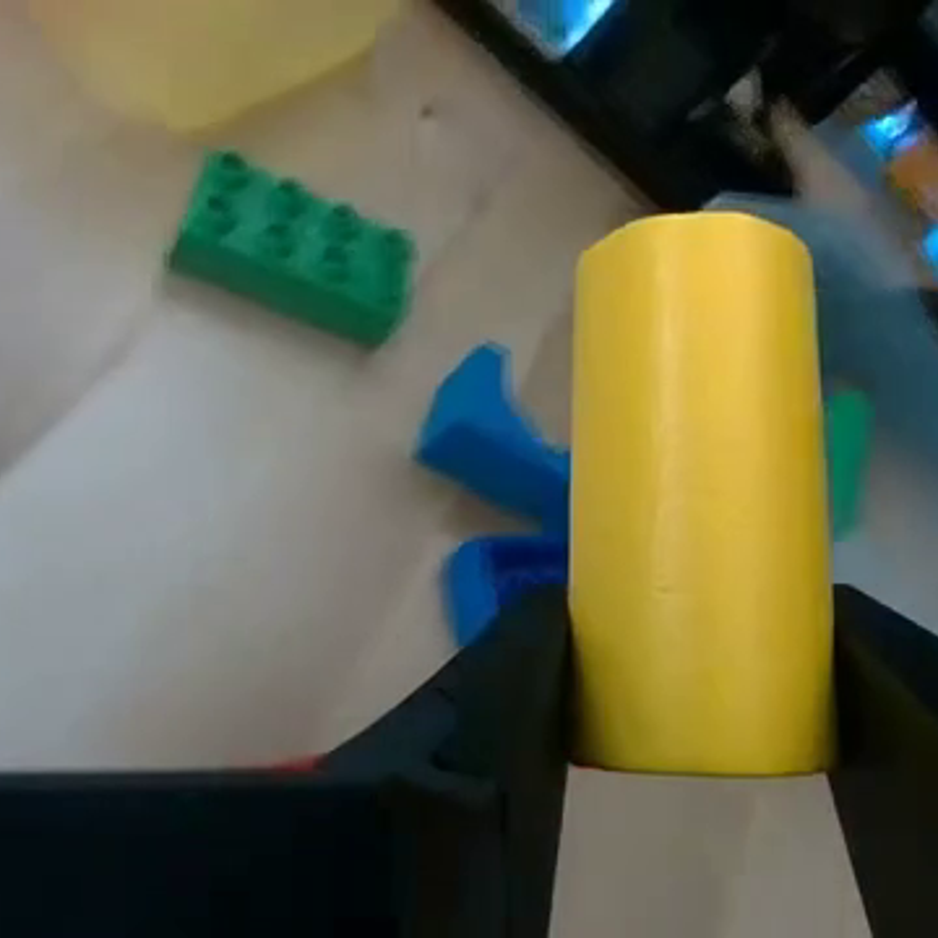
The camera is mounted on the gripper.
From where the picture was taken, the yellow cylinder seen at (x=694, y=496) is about 85 millimetres away.
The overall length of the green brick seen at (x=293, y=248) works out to 63 millimetres.
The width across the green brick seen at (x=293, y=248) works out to 35 millimetres.
